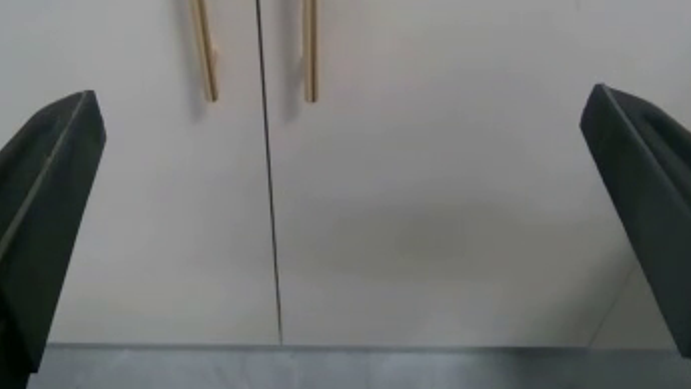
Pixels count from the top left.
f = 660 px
In the real scene, the surface at (541, 379) and the cabinet doors near (249, 71) are separated by 66.7 centimeters, point to point.
The range from the camera to the surface at (561, 65) is 49.1 centimeters.
From the surface at (495, 167) to the surface at (561, 65) it is 11.7 centimeters.
The distance from the surface at (1, 91) to the surface at (419, 107) is 32.3 centimeters.
The surface at (349, 209) appears at a camera distance of 61.3 centimeters.
Measured from the camera, the cabinet doors near (249, 71) is 47.5 centimeters away.
Going straight from the surface at (349, 209) to the surface at (501, 223) covers 15.0 centimeters.
The distance from the camera to the surface at (1, 91) is 47.2 centimeters.
